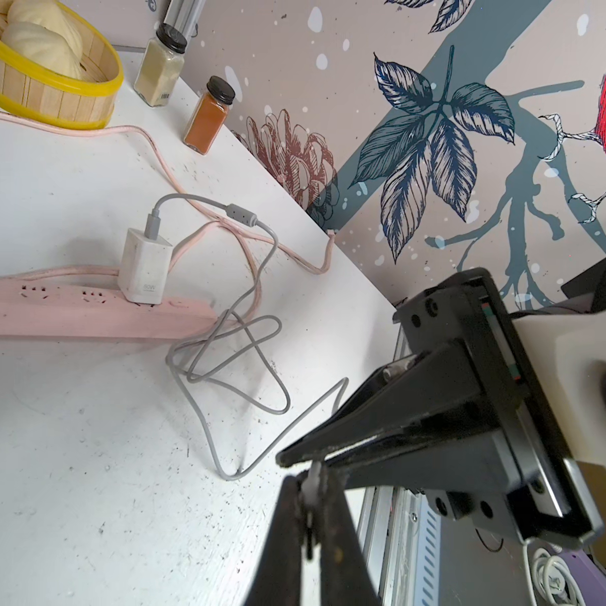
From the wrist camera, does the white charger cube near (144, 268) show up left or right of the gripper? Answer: left
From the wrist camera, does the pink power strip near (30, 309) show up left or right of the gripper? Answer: left
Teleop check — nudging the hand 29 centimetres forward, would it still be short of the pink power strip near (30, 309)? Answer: nope
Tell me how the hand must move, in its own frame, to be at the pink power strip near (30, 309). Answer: left: 20.9 centimetres, down: 3.9 centimetres and forward: 16.6 centimetres
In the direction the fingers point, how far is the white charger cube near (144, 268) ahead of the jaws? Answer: 22.8 centimetres
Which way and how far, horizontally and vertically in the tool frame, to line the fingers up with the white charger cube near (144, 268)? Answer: left: 14.5 centimetres and down: 3.2 centimetres
